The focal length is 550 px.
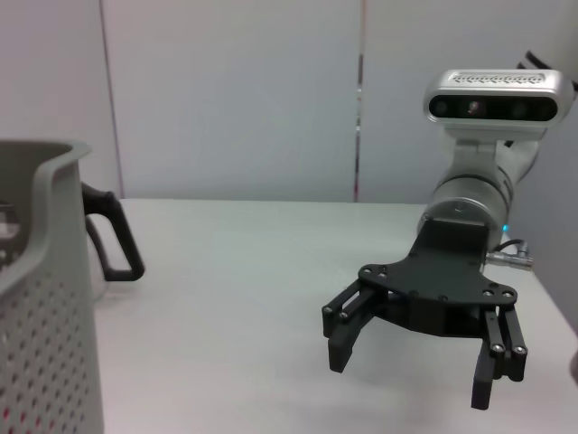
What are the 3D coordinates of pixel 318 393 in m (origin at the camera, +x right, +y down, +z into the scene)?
(0.026, 0.128, 0.408)

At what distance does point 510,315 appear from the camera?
30.1 centimetres

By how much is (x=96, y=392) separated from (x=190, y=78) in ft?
2.060

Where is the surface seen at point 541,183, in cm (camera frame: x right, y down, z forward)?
(38.9, -5.6, 83.6)

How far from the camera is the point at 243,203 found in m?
0.857

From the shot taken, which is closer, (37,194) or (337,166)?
(37,194)

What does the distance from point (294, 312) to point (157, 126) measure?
19.20 inches

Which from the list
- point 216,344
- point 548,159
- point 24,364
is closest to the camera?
point 24,364

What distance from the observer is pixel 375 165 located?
896mm

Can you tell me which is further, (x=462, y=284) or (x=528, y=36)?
(x=528, y=36)

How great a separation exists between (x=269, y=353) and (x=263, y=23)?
55.9cm

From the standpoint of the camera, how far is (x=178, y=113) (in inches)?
34.76

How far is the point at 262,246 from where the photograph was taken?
685mm

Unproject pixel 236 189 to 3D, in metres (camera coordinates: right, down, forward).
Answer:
(-0.079, -0.053, 0.919)

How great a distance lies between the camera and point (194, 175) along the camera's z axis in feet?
2.998

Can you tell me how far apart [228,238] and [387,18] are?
40.9 cm

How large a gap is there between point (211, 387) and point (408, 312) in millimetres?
177

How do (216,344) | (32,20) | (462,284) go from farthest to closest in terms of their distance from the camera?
1. (32,20)
2. (216,344)
3. (462,284)

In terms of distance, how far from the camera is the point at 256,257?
65.4 cm

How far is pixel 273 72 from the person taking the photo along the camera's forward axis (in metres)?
0.858

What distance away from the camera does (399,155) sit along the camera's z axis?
0.888m

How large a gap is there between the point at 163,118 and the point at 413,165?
1.346ft

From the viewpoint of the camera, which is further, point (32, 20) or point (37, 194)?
point (32, 20)
